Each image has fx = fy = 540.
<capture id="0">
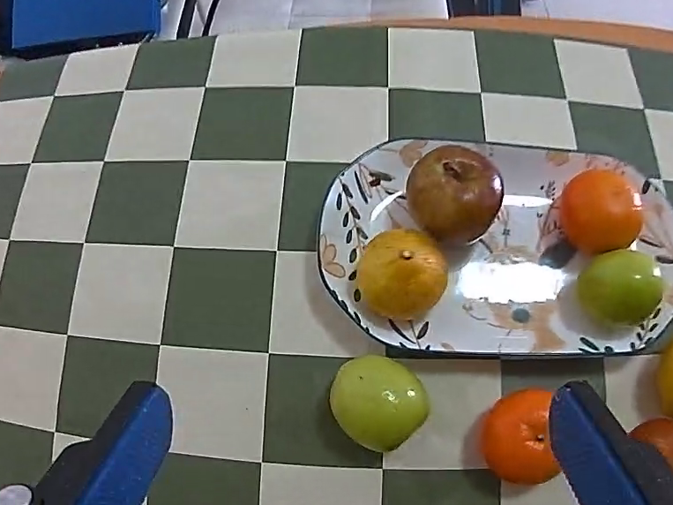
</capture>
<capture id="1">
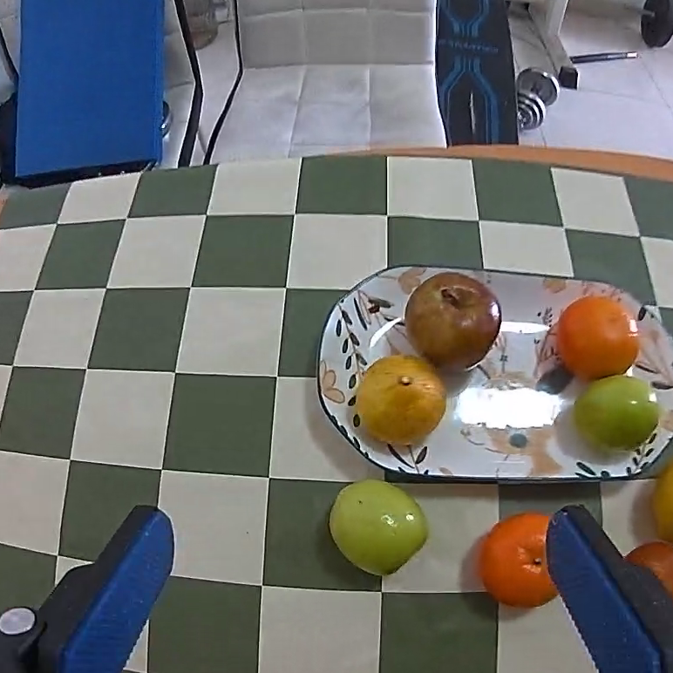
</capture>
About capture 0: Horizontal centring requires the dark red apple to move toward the left.
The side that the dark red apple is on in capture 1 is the right.
